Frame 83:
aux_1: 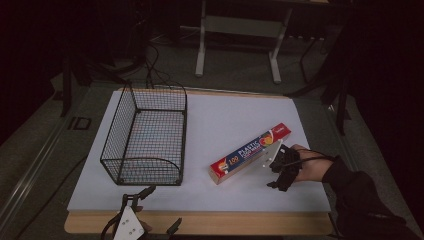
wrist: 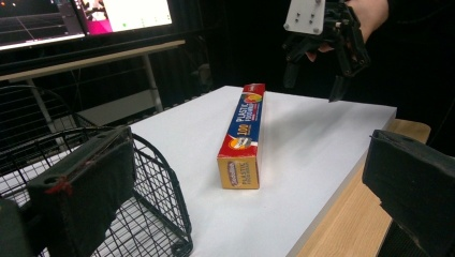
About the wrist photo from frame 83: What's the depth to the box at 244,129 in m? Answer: Roughly 0.37 m.
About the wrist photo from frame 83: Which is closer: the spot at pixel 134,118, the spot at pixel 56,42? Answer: The spot at pixel 56,42.
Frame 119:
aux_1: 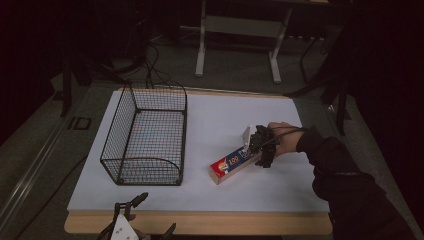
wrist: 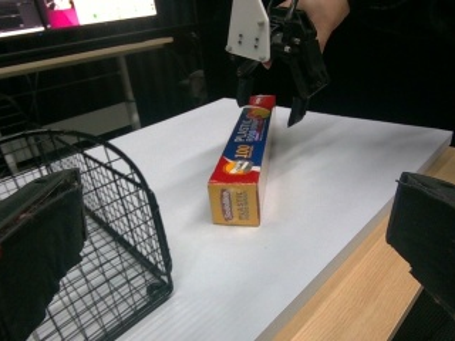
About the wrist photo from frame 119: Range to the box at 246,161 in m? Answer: Roughly 0.35 m.
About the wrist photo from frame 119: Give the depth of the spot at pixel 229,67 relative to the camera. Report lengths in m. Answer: Roughly 1.58 m.
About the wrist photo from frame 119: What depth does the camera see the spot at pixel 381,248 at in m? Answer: Roughly 0.31 m.
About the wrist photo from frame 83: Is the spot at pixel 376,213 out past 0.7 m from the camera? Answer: No.
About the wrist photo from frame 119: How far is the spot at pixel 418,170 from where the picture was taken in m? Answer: Roughly 0.41 m.
